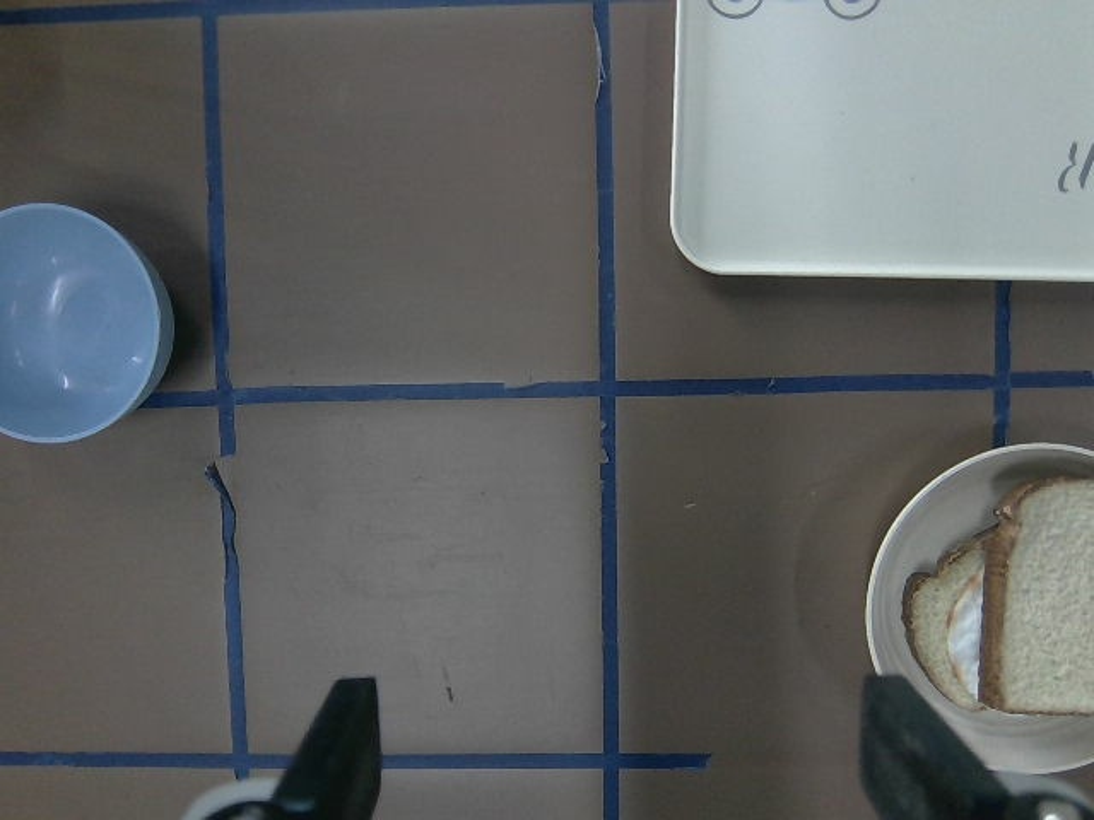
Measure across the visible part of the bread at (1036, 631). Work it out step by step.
True size ≈ 13.1 cm
Edge pixels: (1036, 482), (1036, 713)
Size in pixels = 713 - 482 = 231 px
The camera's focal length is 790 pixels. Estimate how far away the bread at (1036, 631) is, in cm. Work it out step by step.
Depth = focal length · true size / size in pixels = 790 · 13.1 / 231 = 44.8 cm
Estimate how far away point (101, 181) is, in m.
0.492
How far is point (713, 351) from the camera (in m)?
0.487
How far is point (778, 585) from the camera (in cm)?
49.6
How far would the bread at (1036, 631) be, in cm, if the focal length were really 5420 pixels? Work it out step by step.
Depth = focal length · true size / size in pixels = 5420 · 13.1 / 231 = 307.4 cm
